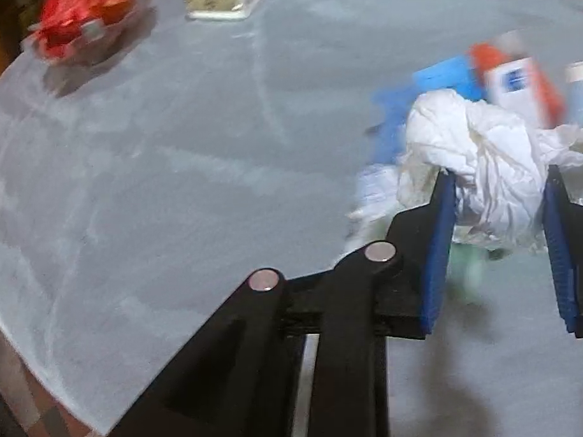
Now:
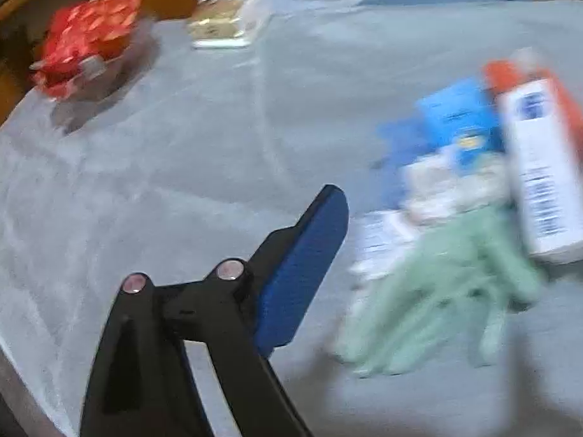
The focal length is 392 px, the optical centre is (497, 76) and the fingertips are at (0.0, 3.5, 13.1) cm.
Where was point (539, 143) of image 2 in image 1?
[519, 111]
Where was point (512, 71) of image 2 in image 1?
[496, 52]
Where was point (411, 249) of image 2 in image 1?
[403, 197]
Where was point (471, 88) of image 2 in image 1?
[459, 66]
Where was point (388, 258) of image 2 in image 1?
[384, 204]
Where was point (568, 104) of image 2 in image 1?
[545, 82]
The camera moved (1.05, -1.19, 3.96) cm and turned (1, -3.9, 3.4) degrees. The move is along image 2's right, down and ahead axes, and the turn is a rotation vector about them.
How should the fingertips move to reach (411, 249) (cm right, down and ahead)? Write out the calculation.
Same point in image 1: (403, 197)
Lens distortion: too large to triangulate
Depth ≈ 18.1 cm
Right of the camera ≈ -4.4 cm
Down from the camera ≈ 8.8 cm
Offset = (right, down, depth) − fingertips = (-4.4, 8.8, 18.1) − (0.0, 3.5, 13.1) = (-4.4, 5.3, 5.0) cm
Would closing now pinch that exact spot? no
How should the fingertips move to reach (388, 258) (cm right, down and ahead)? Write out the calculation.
Same point in image 1: (384, 204)
Lens distortion: too large to triangulate
Depth ≈ 18.1 cm
Right of the camera ≈ -5.6 cm
Down from the camera ≈ 9.4 cm
Offset = (right, down, depth) − fingertips = (-5.6, 9.4, 18.1) − (0.0, 3.5, 13.1) = (-5.6, 5.9, 5.0) cm
Would closing now pinch that exact spot? no
